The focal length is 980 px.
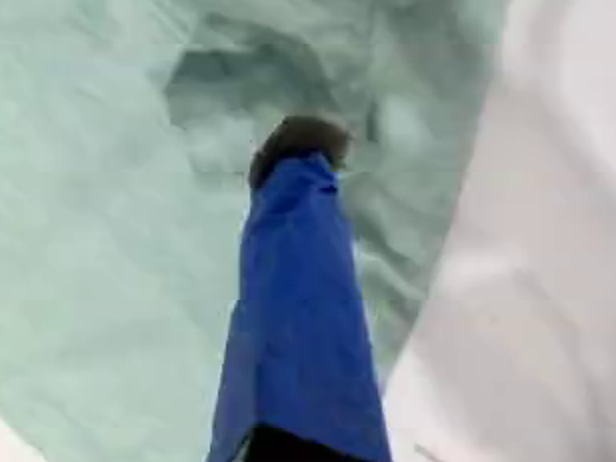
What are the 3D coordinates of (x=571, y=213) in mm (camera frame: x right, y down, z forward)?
(67, -5, 255)

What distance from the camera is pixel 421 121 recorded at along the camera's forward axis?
0.842 ft

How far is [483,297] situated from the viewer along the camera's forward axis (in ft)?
0.900

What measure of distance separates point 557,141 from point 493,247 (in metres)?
0.035

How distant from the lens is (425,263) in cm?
27.6

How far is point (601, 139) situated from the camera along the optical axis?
0.801ft

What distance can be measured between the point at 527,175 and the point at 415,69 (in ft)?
0.130

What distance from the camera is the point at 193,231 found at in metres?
0.308

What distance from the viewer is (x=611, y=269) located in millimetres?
259

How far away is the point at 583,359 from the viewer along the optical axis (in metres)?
0.273

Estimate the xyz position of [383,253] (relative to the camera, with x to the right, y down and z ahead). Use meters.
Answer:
(0.021, 0.006, 0.279)

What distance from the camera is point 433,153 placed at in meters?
0.260

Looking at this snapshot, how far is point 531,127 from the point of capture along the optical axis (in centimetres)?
24.9

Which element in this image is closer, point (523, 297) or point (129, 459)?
point (523, 297)

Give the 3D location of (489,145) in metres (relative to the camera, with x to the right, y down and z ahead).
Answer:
(0.046, -0.022, 0.255)

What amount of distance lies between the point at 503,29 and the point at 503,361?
95 mm

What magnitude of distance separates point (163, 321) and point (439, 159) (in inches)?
4.63

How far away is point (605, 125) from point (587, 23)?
0.025 meters
